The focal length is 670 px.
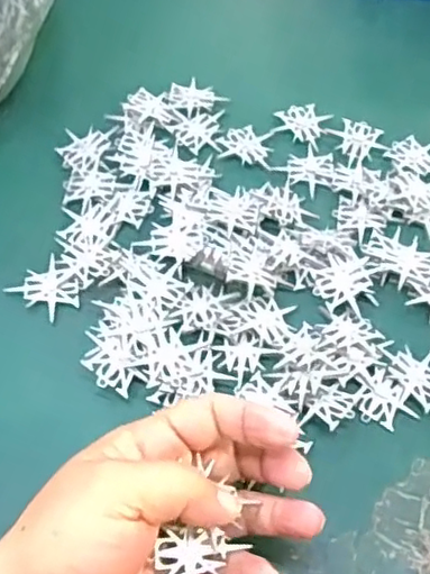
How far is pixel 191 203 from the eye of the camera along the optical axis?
0.395 m

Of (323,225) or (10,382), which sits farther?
(323,225)

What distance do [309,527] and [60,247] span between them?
0.689 ft

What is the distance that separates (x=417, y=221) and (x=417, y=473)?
15.0 cm

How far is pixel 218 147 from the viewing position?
0.426 m

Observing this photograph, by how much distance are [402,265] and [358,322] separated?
0.043 metres

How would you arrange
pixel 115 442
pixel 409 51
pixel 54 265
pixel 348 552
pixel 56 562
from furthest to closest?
1. pixel 409 51
2. pixel 54 265
3. pixel 348 552
4. pixel 115 442
5. pixel 56 562

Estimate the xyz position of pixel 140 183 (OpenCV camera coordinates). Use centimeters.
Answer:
(-4.4, -6.1, 40.6)

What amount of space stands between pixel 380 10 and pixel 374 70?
65mm

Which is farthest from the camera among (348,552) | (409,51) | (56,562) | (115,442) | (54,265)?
(409,51)

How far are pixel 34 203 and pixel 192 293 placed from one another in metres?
0.114

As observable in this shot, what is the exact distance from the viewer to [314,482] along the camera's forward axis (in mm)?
315

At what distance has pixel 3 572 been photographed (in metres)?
0.228

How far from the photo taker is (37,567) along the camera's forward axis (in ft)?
0.723

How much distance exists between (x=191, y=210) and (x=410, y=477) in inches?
7.42

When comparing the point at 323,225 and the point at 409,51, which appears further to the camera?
the point at 409,51

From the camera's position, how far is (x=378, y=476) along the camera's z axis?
319 millimetres

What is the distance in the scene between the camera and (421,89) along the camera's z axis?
1.508 ft

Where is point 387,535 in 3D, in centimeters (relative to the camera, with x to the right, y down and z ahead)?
(8.0, 11.5, 30.4)

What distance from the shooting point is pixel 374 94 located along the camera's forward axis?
1.496 feet

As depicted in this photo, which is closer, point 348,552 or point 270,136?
point 348,552

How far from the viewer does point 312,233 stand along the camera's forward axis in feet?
1.263

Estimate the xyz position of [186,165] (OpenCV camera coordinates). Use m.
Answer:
(-0.017, -0.072, 0.410)
